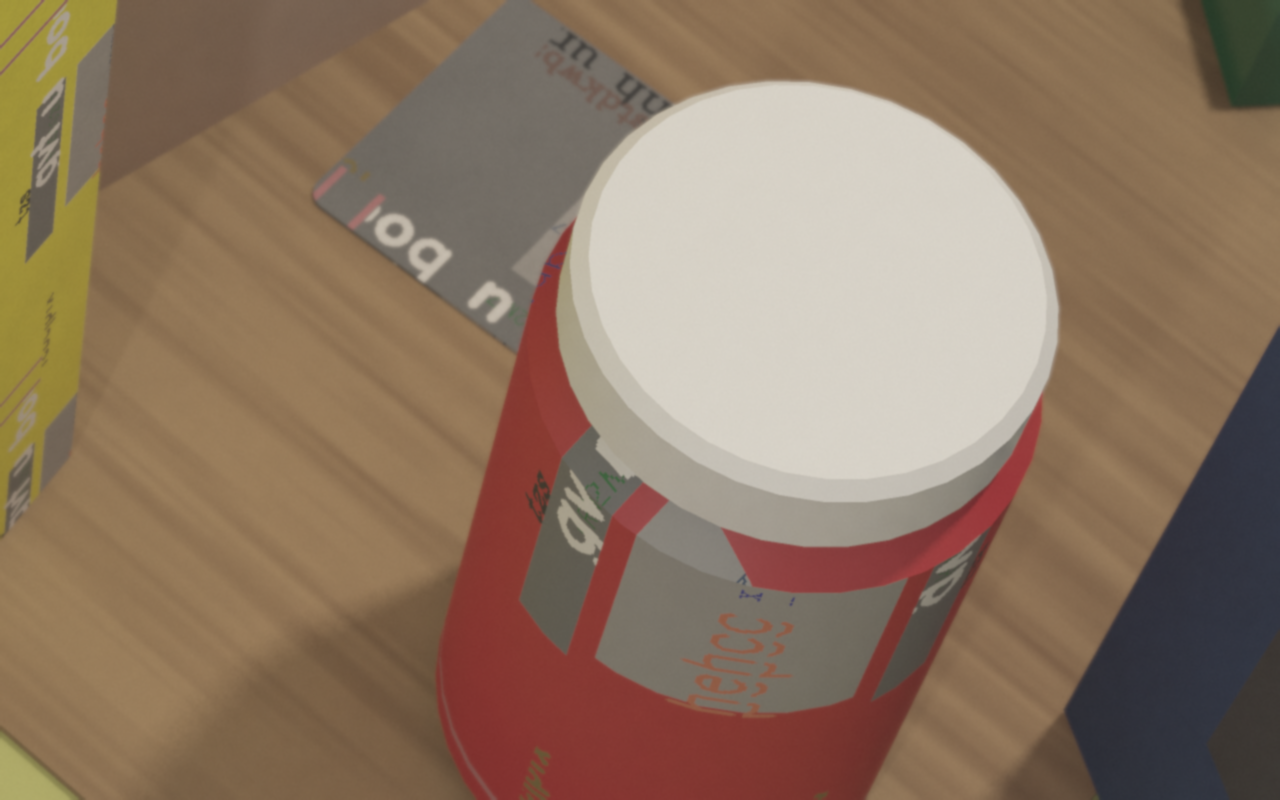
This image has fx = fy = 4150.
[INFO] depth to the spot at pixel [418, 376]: 628 mm
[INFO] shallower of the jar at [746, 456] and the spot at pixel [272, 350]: The jar at [746, 456]
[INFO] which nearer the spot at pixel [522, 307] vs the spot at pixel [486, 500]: The spot at pixel [486, 500]
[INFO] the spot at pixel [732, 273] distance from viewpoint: 504 mm
